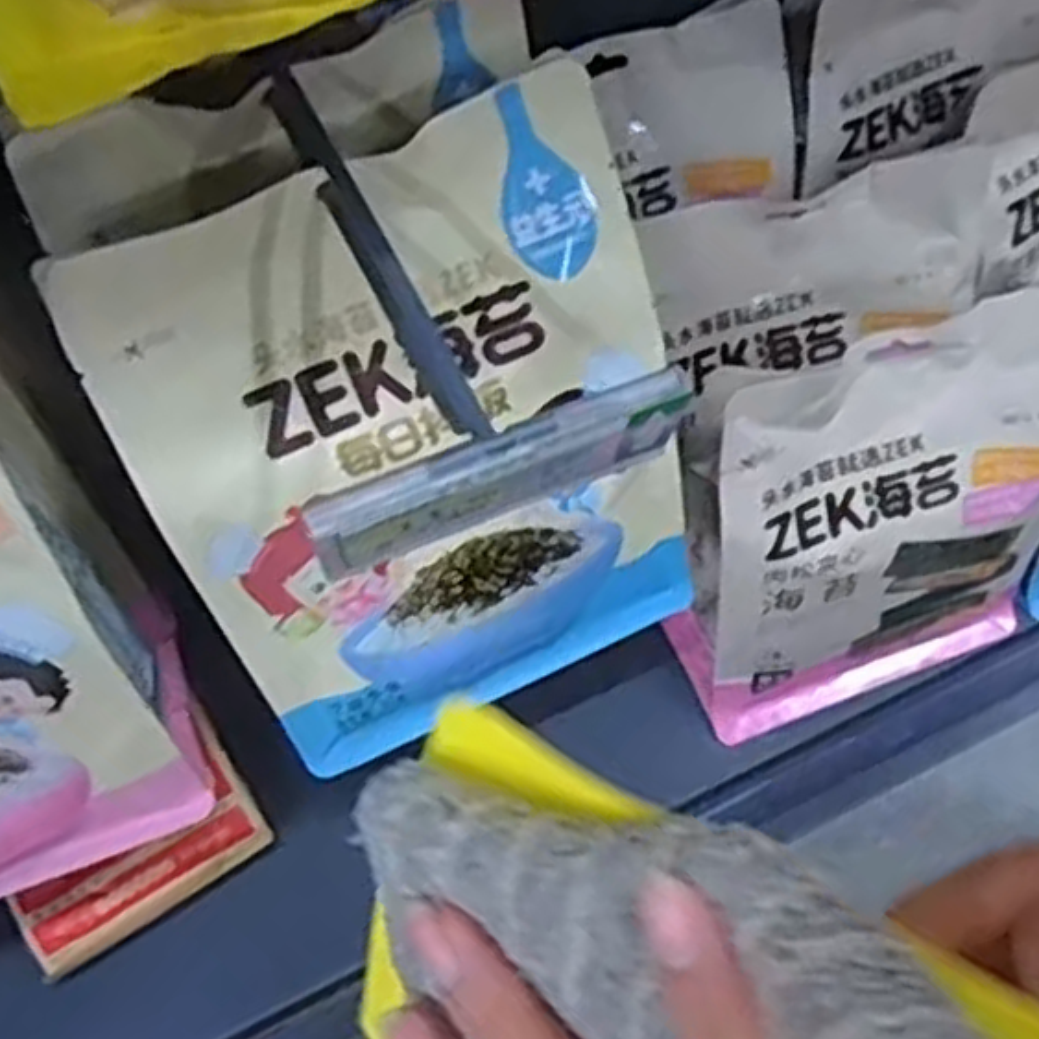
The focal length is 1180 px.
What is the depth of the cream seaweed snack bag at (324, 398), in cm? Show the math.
Opposite edges: (135, 490), (649, 283)
Real size ≈ 21.7 cm
Size in the image = √((649 - 135)² + (490 - 283)²) = 554 px
Distance = focal length · real size / size in the image = 1180 · 21.7 / 554 = 46.2 cm
